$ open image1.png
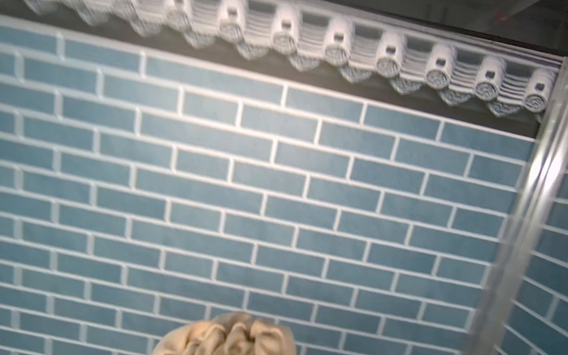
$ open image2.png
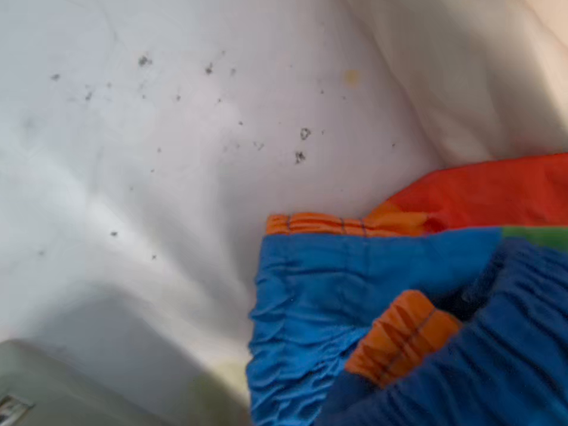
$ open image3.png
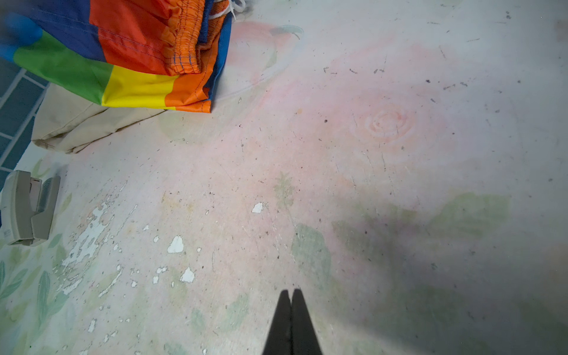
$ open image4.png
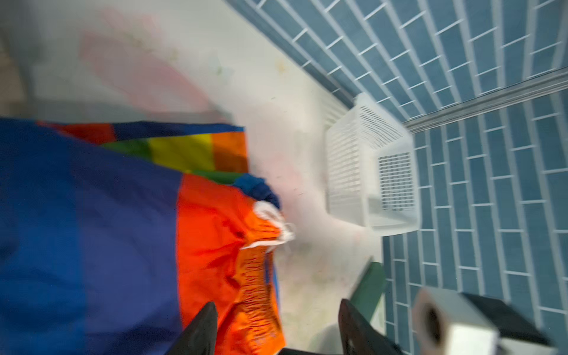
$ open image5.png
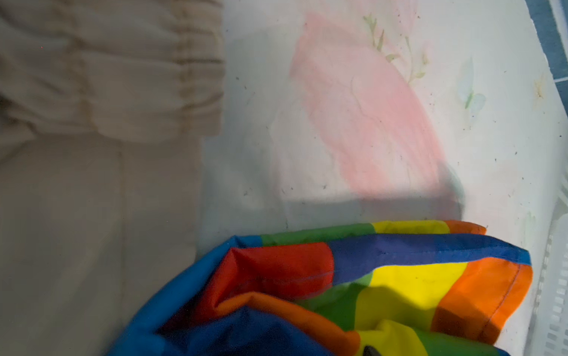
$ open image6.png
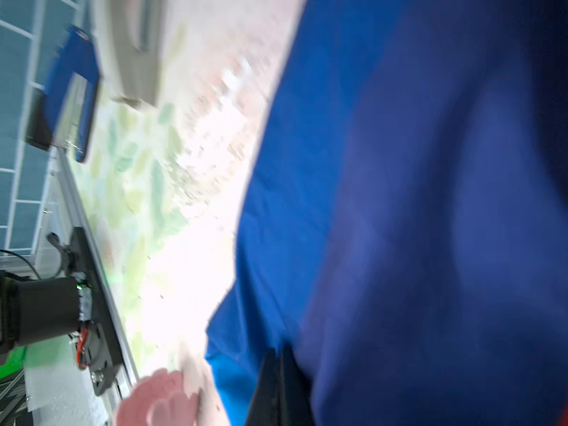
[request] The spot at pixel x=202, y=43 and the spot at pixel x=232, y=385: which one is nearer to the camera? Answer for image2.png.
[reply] The spot at pixel x=202, y=43
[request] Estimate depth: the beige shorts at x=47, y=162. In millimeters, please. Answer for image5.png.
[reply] 67 millimeters
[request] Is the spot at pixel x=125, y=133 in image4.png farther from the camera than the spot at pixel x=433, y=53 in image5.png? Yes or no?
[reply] Yes
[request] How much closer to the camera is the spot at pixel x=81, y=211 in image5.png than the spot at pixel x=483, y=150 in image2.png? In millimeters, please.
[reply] 54 millimeters
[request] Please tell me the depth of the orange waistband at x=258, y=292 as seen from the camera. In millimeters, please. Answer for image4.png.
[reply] 233 millimeters
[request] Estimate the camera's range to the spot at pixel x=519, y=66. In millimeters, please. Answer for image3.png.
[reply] 162 millimeters
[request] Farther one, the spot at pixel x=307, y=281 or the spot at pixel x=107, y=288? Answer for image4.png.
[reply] The spot at pixel x=307, y=281
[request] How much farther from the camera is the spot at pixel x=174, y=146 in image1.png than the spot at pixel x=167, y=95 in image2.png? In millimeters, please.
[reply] 326 millimeters
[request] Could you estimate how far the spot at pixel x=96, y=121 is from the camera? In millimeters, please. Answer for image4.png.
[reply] 199 millimeters
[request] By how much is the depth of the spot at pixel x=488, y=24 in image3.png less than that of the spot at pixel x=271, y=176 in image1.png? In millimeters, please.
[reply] 276 millimeters
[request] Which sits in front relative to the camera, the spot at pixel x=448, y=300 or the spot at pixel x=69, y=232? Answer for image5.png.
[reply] The spot at pixel x=69, y=232
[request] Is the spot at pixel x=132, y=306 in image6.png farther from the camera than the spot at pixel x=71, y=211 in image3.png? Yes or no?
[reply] No
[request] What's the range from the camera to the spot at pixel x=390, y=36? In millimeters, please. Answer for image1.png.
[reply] 444 millimeters
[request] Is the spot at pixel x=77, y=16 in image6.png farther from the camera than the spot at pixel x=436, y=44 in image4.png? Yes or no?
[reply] No
